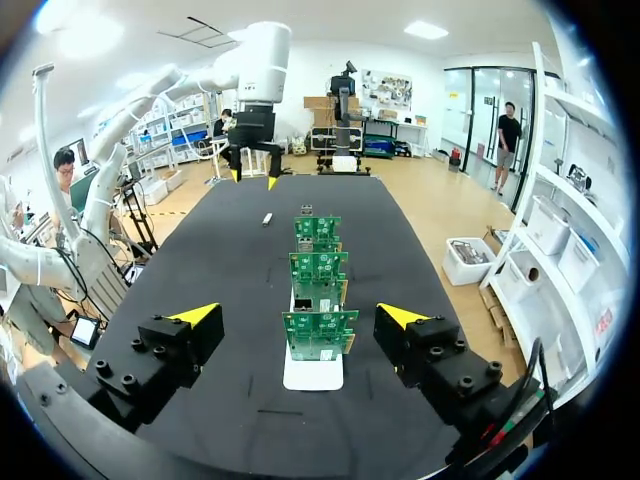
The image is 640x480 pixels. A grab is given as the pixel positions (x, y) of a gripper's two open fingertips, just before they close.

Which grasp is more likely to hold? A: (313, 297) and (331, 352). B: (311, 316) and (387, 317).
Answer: A

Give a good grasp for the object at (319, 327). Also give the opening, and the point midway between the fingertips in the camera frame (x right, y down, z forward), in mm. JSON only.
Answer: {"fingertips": [[279, 323], [361, 323]], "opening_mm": 77, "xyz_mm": [11, 84, 183]}

